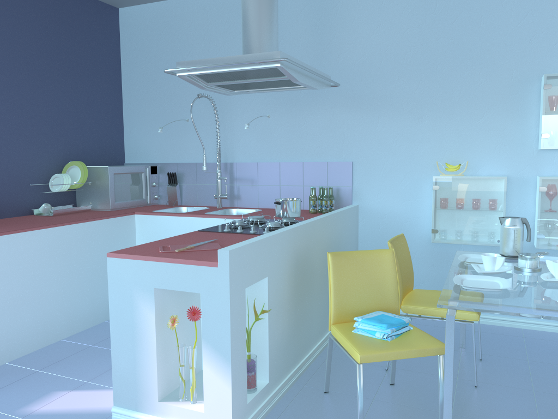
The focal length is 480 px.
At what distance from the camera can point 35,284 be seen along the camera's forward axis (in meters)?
2.92

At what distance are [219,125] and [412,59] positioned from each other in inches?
63.2

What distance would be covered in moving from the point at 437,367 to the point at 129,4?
377 cm

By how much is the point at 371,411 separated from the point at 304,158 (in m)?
2.05

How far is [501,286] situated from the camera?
2047mm

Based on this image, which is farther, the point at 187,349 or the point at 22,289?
the point at 22,289

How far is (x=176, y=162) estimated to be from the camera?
4239mm

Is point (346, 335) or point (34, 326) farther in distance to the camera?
point (34, 326)

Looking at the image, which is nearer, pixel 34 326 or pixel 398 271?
pixel 398 271

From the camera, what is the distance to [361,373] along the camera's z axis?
1.93 m

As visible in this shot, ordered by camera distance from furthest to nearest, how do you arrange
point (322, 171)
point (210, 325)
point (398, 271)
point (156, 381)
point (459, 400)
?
point (322, 171)
point (398, 271)
point (459, 400)
point (156, 381)
point (210, 325)

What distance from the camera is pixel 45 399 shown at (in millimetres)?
2333

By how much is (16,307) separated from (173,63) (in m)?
2.35

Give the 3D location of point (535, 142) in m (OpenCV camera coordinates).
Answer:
(1.66, -0.43, 3.12)

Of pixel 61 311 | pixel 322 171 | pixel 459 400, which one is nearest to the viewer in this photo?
pixel 459 400

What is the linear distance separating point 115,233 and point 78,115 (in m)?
1.12

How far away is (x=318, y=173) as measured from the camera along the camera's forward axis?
3710 millimetres

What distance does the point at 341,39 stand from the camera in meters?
3.55

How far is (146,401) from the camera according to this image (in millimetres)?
2063

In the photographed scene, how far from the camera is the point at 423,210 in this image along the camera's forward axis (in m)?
3.44

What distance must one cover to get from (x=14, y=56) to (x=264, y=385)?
287 cm

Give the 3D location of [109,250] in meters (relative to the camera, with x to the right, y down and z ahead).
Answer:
(-1.22, 0.30, 3.49)

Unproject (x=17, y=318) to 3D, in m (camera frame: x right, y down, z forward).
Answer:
(-1.52, 0.63, 2.82)
